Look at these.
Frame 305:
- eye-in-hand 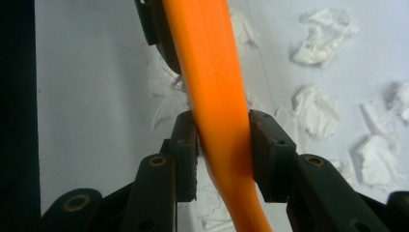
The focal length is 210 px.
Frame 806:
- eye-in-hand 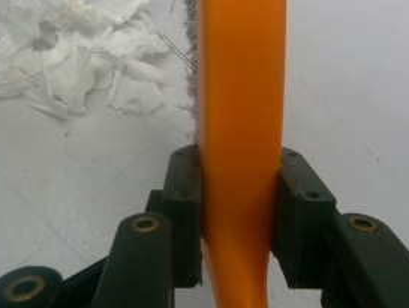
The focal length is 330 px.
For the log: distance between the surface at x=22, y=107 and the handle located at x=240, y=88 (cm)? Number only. 19.3
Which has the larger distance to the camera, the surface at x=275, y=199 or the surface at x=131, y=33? surface at x=131, y=33
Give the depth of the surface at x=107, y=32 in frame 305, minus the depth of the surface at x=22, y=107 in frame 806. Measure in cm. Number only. -3.6
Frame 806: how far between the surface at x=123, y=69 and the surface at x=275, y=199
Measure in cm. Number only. 18.7
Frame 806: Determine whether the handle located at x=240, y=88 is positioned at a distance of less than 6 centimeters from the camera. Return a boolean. false
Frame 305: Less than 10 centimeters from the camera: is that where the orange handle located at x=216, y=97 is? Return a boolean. true
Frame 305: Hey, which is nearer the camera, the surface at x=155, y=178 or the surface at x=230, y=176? surface at x=155, y=178
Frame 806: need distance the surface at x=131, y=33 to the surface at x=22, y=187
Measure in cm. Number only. 14.7
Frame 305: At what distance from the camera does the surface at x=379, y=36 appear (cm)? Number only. 25.5
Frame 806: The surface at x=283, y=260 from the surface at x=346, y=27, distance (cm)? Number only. 24.1
